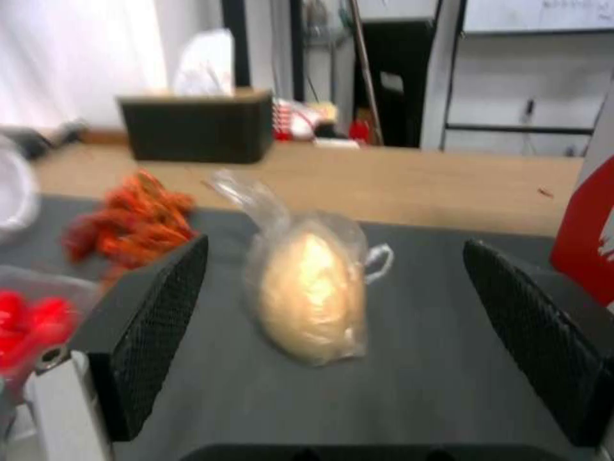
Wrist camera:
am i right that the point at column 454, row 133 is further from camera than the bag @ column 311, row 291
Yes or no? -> Yes
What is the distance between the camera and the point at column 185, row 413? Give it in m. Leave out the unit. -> 0.174
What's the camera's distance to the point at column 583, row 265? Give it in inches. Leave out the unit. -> 8.2
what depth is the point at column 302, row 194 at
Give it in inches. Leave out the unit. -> 14.6
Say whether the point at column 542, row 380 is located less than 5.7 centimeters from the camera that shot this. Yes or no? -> No
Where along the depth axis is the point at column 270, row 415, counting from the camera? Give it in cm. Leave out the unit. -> 17.1
